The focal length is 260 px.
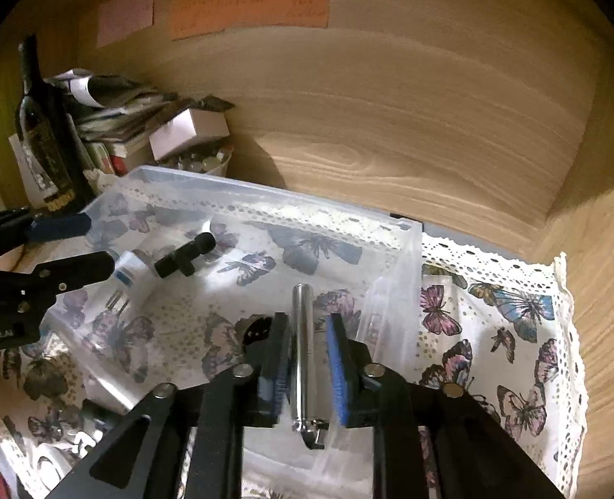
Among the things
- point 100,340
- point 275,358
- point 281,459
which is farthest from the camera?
point 100,340

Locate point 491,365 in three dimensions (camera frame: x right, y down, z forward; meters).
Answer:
(0.153, 0.093, 0.155)

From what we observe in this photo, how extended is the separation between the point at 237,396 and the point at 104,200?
21.3cm

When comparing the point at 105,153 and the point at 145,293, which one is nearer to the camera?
the point at 145,293

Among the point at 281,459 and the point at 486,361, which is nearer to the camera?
the point at 281,459

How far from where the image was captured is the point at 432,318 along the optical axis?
190mm

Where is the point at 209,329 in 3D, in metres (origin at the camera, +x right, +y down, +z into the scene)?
(-0.072, 0.059, 0.175)

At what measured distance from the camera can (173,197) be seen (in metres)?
0.245

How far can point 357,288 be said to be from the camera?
21.2cm

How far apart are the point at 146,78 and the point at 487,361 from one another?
1.716 ft

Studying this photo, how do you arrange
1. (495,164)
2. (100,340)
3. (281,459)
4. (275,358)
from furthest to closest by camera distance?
(495,164) > (100,340) > (281,459) > (275,358)

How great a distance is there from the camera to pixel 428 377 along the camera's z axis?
0.506ft

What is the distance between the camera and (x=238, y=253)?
231 mm

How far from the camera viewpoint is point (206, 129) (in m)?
0.251

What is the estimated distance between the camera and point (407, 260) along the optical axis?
138mm

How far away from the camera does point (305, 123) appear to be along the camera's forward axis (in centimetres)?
27.1

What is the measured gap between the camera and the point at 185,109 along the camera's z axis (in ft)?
0.744

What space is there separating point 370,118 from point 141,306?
287mm

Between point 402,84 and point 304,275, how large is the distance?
0.703ft

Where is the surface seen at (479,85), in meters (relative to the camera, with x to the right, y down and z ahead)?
(0.174, -0.168, 0.176)

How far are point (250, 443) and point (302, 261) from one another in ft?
0.506

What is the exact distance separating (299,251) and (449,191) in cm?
19.4

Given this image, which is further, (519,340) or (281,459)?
(519,340)
